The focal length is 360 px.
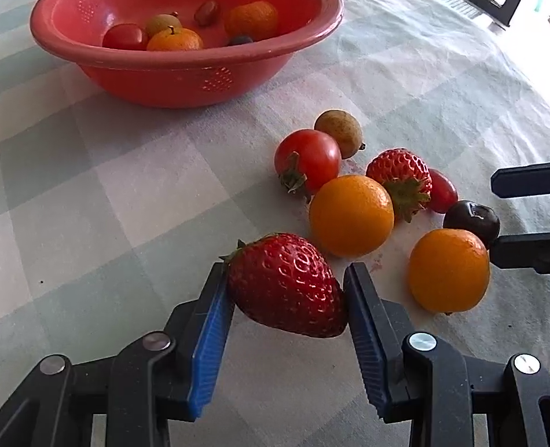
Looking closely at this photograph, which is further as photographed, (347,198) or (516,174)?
(516,174)

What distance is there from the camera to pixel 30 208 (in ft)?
0.493

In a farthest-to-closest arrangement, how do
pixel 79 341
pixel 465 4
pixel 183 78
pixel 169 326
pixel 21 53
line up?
pixel 465 4 > pixel 21 53 > pixel 183 78 > pixel 79 341 > pixel 169 326

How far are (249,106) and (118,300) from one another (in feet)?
0.437

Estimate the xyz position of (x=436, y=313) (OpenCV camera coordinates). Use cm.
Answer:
(7.6, 4.4, 15.4)

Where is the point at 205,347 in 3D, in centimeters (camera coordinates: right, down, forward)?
(-1.7, 3.0, 8.3)

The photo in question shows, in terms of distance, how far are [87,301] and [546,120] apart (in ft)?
1.244

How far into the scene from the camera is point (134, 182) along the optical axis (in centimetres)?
16.9

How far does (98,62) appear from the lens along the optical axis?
0.125 meters

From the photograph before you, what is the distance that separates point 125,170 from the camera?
0.561 ft

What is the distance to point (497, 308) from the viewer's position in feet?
0.515

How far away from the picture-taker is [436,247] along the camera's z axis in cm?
13.9

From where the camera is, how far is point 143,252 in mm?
151

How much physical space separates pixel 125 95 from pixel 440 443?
19.6 centimetres

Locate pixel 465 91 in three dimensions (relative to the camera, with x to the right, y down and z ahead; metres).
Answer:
(0.159, -0.106, 0.253)

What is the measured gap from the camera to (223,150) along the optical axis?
186 mm

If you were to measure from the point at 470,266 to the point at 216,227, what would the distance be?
11.3 centimetres

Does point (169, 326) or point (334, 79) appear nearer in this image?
point (169, 326)

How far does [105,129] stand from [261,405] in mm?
162

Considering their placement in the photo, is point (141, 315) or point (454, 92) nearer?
point (141, 315)

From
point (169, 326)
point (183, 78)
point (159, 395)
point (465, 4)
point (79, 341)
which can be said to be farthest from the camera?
point (465, 4)

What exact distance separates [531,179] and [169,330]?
19.8 centimetres

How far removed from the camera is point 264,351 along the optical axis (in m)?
0.137
